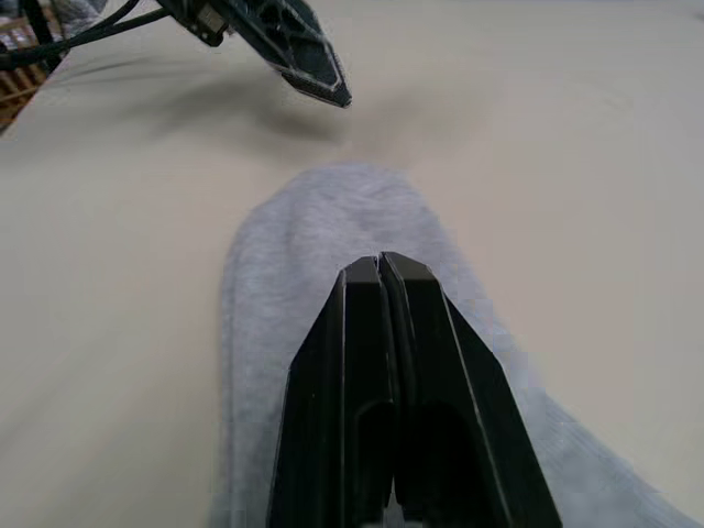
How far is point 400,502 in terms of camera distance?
0.06m

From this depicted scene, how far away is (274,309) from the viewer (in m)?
0.12

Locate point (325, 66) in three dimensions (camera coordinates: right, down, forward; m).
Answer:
(-0.013, -0.088, 0.197)

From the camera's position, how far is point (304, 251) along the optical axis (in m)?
0.14

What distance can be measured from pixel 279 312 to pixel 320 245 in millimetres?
28

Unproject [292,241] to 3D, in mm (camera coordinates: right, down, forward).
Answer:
(-20, -6, 143)

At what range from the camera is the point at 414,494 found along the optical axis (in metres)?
0.06

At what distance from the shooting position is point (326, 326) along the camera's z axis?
0.07 metres

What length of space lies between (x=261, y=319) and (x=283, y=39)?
13.0cm

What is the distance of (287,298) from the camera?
0.12m

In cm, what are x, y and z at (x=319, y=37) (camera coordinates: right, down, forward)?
(-1.5, -9.8, 19.1)

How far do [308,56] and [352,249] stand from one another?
0.348 feet

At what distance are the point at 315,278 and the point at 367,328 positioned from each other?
60 mm

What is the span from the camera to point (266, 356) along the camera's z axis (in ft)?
0.37

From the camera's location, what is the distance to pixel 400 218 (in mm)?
155

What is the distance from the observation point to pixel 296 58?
0.19 m
